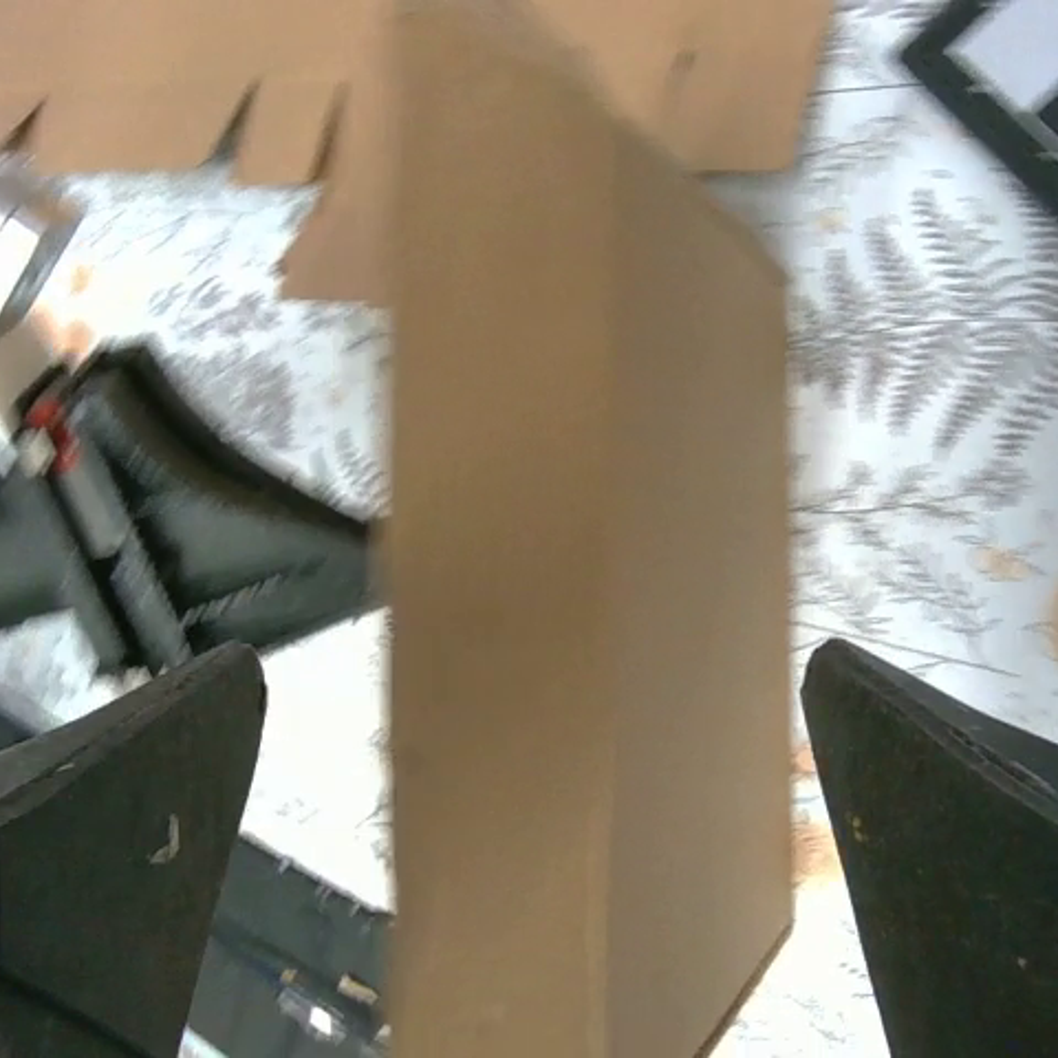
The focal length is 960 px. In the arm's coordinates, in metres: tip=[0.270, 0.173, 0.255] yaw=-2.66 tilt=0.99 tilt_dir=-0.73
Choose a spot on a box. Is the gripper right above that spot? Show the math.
Box: pixel (585, 560)
Going straight down, the gripper lands at: (847, 601)
Offset right in the image ~ -0.023 m
Offset up in the image ~ 0.014 m
Image right, in the arm's axes = (cos(yaw), sin(yaw)) = (cos(-2.66), sin(-2.66)) = (-0.886, -0.463)
Image up, in the arm's axes = (-sin(yaw), cos(yaw)) = (0.463, -0.886)
Move = offset right * image right + offset up * image up = -0.023 * (-0.886, -0.463) + 0.014 * (0.463, -0.886) = (0.027, -0.002) m
New position = tip + move = (0.270, 0.173) + (0.027, -0.002) = (0.297, 0.171) m
Length of the move = sqrt(0.027**2 + (-0.002)**2) = 0.027 m
Lined up (within 0.02 m)? 0.027 >= 0.02, so no
